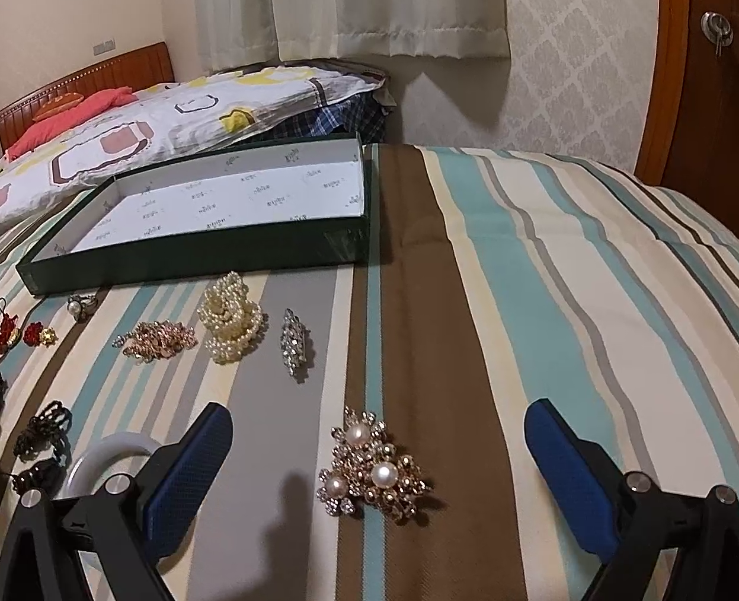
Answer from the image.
Input: Nearer to camera: the spot at pixel x=101, y=365, or the spot at pixel x=535, y=129?
Output: The spot at pixel x=101, y=365
Input: Which is closest to the camera between the spot at pixel x=360, y=269 and the spot at pixel x=486, y=21?
Output: The spot at pixel x=360, y=269
Input: Which object lies further away from the lens, the spot at pixel x=192, y=301 or the spot at pixel x=326, y=431?
Output: The spot at pixel x=192, y=301
Input: Camera distance of the spot at pixel x=192, y=263? Measure in inches.
Output: Roughly 9.1 inches
